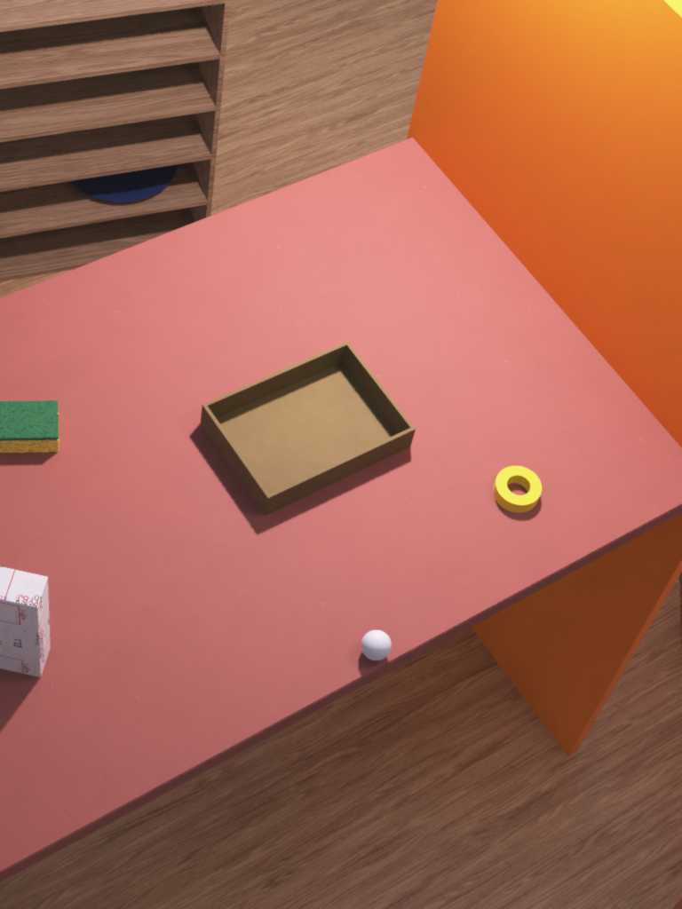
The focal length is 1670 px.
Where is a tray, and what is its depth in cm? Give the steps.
Position in the image: (306, 427)
Edge pixels: (228, 462), (384, 389)
Size in pixels = √((384 − 228)² + (462 − 389)²) = 172 px
True size ≈ 23.4 cm
Distance = focal length × true size / size in pixels = 1670 × 23.4 / 172 = 227.2 cm
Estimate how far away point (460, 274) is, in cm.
240.0
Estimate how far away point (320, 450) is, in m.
2.19
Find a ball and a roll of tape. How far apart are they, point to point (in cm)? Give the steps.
Ball: at (376, 644), depth ≈ 200.3 cm
Roll of tape: at (512, 499), depth ≈ 216.7 cm
Difference in the image plane ≈ 24.8 cm
Depth difference = 216.7 − 200.3 = 16.4 cm
Total distance = √(difference in the image plane² + depth difference²) = √(24.8² + 16.4²) = 29.7 cm
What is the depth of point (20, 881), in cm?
269.2
